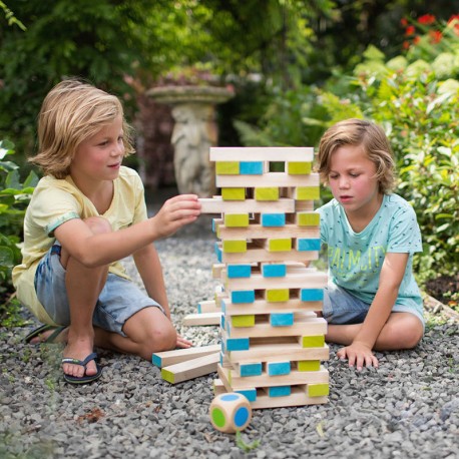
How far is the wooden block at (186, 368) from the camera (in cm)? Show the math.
Endpoints: (161, 377), (219, 361)
Real size ~ 24.5 cm
Size in the image = sqrt((219 - 161)**2 + (377 - 361)**2) = 60 px
Focal length ~ 610 px
Distance from the camera = focal length * real size / size in the image = 610 * 24.5 / 60 = 249.1 cm
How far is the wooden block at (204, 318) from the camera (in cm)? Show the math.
Endpoints: (183, 320), (220, 318)
Real size ~ 19.9 cm
Size in the image = sqrt((220 - 183)**2 + (320 - 318)**2) = 37 px
Distance from the camera = focal length * real size / size in the image = 610 * 19.9 / 37 = 328.1 cm
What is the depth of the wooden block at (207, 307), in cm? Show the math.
Endpoints: (197, 308), (219, 306)
Real size ~ 12.3 cm
Size in the image = sqrt((219 - 197)**2 + (308 - 306)**2) = 22 px
Distance from the camera = focal length * real size / size in the image = 610 * 12.3 / 22 = 341.0 cm
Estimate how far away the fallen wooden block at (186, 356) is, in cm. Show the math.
Endpoints: (151, 360), (220, 350)
Real size ~ 30.2 cm
Size in the image = sqrt((220 - 151)**2 + (360 - 350)**2) = 70 px
Distance from the camera = focal length * real size / size in the image = 610 * 30.2 / 70 = 263.2 cm
